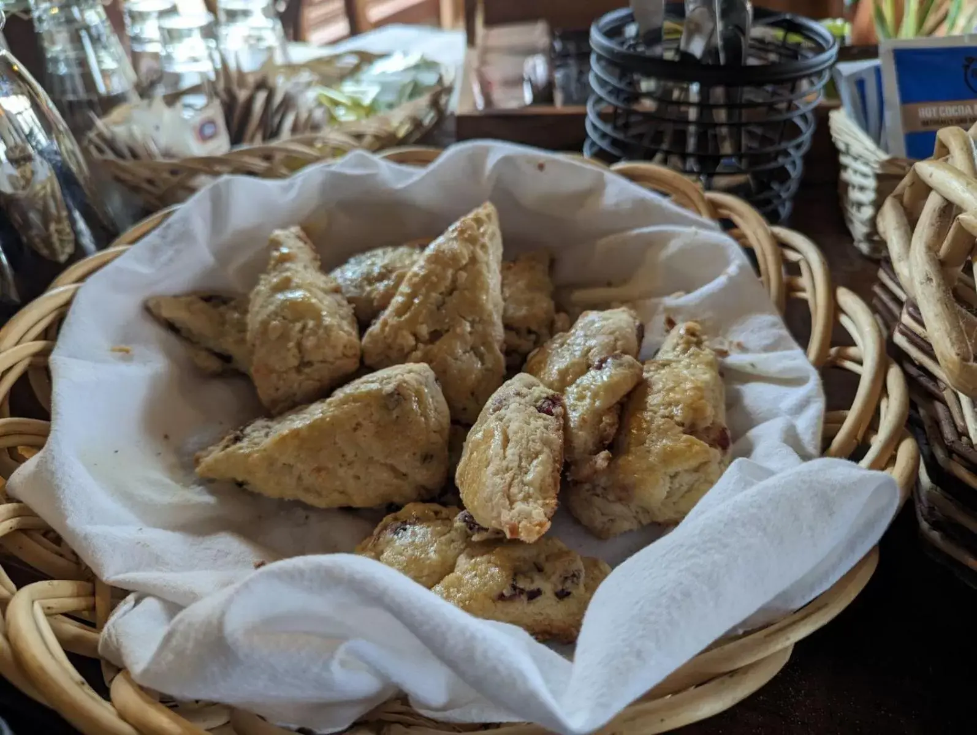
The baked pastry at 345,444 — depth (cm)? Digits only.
48.5
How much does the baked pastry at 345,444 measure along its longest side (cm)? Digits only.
11.1
